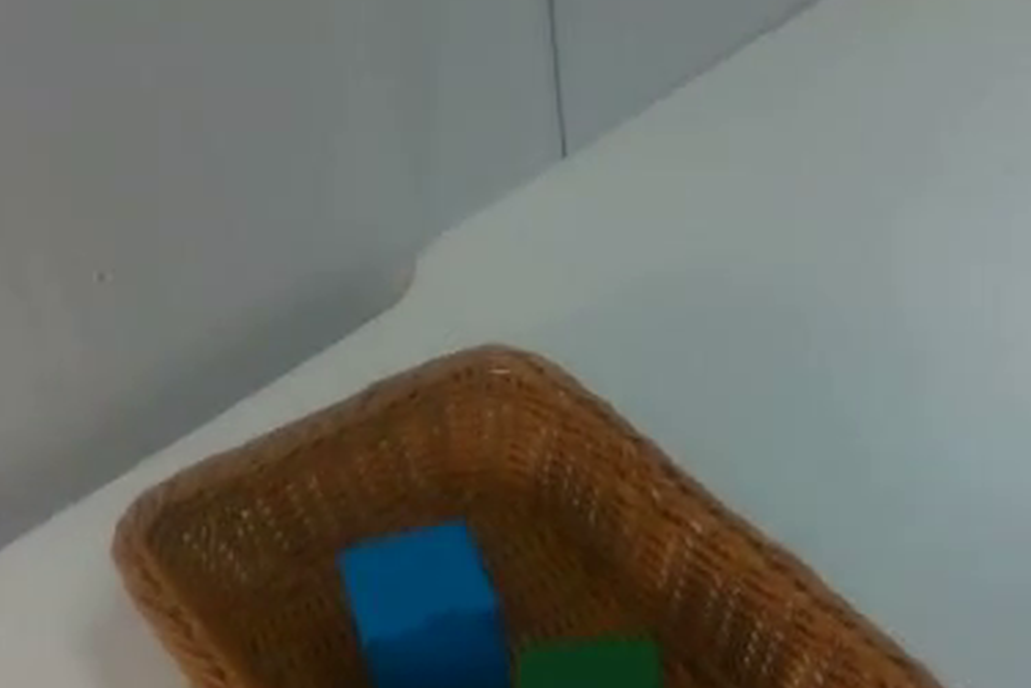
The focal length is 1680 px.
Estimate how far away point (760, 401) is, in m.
0.773
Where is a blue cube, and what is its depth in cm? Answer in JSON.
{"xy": [423, 598], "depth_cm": 60.4}
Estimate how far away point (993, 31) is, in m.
1.018
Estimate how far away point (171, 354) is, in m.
0.797
